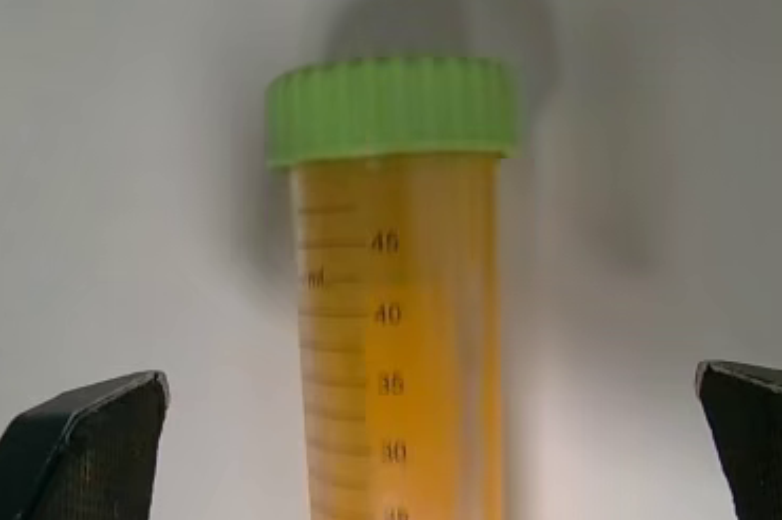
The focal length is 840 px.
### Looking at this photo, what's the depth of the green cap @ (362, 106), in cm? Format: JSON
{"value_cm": 10.5}

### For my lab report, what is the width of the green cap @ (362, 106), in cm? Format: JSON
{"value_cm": 1.2}

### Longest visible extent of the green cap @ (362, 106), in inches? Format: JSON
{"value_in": 1.3}

